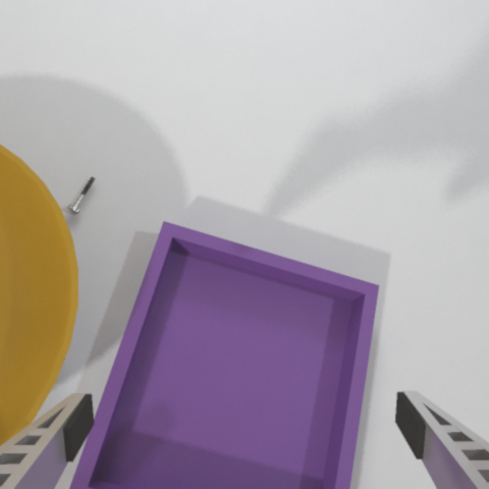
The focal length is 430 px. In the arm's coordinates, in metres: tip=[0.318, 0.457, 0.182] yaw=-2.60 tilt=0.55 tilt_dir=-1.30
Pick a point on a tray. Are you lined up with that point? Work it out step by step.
Tray: at (233, 374)
Going straight down, the gripper lands at: (216, 401)
Gap right in the picture ≈ 0.010 m
Gap up in the picture ≈ 0.014 m
Picture right, in the arm's axes = (cos(yaw), sin(yaw)) = (cos(-2.60), sin(-2.60)) = (-0.857, -0.516)
Picture up, in the arm's axes = (-sin(yaw), cos(yaw)) = (0.516, -0.857)
Move = gap right × picture right + gap up × picture up = 0.010 × (-0.857, -0.516) + 0.014 × (0.516, -0.857) = (-0.001, -0.017) m
Target = tip + move = (0.318, 0.457) + (-0.001, -0.017) = (0.317, 0.440) m
Distance to move = √((-0.001)² + (-0.017)²) = 0.017 m
Lined up (within 0.02 m)? 0.017 < 0.02, so yes
